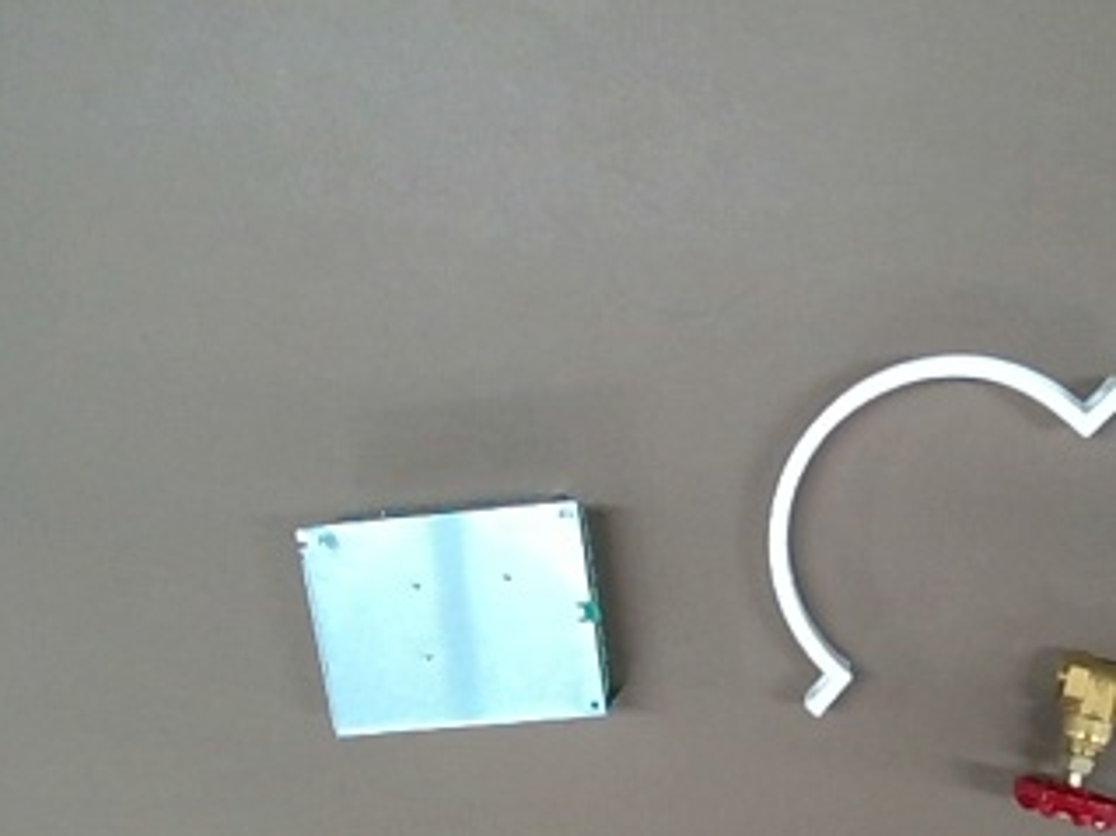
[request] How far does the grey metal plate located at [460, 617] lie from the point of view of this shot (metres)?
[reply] About 0.608 metres from the camera.
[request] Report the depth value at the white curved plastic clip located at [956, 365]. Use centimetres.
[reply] Depth: 58.9 centimetres.
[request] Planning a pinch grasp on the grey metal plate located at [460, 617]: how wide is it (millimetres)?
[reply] Something like 130 millimetres.
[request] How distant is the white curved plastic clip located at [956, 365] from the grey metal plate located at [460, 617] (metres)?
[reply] Roughly 0.246 metres.
